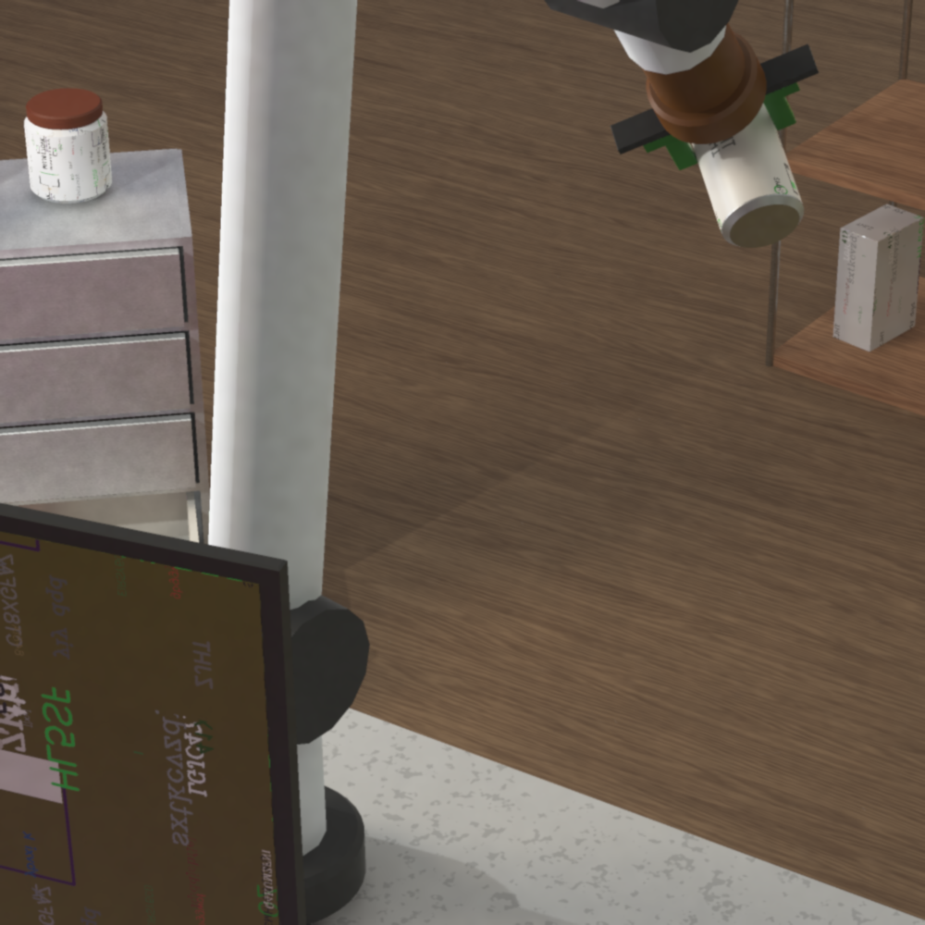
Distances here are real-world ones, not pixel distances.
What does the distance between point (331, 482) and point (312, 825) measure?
5.780 feet

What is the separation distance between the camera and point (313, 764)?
1.568m

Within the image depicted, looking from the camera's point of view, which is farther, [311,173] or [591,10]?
[591,10]

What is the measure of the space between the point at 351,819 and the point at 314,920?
0.067m

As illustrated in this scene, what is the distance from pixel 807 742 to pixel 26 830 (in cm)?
178.4

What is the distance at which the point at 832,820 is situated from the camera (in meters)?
2.763

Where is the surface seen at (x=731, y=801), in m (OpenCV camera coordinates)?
(0.275, 0.347, 2.792)

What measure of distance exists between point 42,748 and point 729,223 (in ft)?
2.248

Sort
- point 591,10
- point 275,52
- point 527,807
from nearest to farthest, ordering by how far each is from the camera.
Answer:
point 275,52 → point 591,10 → point 527,807

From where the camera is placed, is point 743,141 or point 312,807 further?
point 743,141

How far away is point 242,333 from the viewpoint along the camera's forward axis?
4.704 feet

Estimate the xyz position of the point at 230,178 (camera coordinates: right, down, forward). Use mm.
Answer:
(-119, -146, 1408)

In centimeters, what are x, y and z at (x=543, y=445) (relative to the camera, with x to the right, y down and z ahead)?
(10.1, -2.1, 340.9)

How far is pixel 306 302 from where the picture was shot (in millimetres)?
1426

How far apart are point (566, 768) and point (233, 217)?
4.966 feet

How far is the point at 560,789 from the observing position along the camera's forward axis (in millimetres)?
1699

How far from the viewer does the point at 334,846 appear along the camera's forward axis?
1.598 metres

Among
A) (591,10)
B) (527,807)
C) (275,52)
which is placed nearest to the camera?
(275,52)

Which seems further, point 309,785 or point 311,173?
point 309,785

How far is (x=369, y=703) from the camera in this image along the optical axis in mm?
2944

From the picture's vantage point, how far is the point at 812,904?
5.260 feet

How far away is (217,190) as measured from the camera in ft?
13.313

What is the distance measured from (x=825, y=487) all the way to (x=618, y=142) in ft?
5.493
